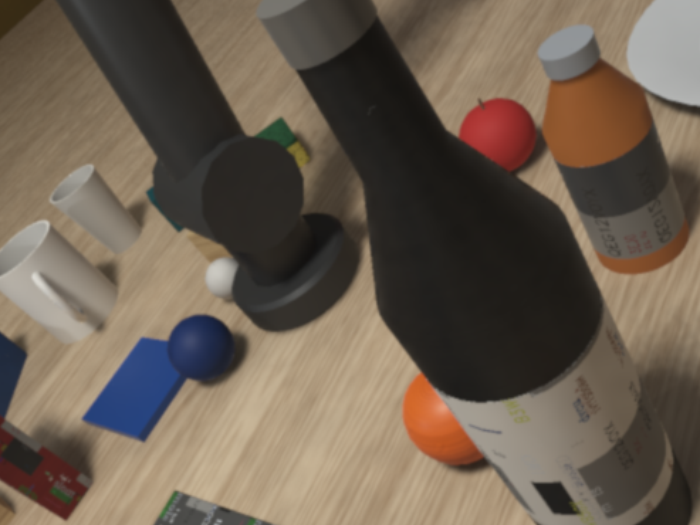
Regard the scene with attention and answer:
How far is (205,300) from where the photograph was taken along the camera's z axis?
722 millimetres

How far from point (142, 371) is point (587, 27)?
0.48 meters

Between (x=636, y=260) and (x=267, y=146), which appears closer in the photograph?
(x=636, y=260)

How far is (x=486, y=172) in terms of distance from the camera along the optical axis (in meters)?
0.24

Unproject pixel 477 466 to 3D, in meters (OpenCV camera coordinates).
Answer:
(0.076, 0.121, 0.429)

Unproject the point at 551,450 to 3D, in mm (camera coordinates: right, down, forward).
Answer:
(78, 73, 281)

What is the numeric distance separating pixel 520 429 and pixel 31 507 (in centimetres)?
51.9

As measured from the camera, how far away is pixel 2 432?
551mm

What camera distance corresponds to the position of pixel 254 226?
1.819ft

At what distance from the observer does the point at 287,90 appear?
991 mm

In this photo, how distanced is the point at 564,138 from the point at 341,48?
246mm

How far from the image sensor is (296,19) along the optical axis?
19.6 centimetres

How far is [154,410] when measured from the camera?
0.62m

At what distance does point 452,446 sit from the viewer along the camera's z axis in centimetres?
40.3

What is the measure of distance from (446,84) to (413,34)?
16.0cm
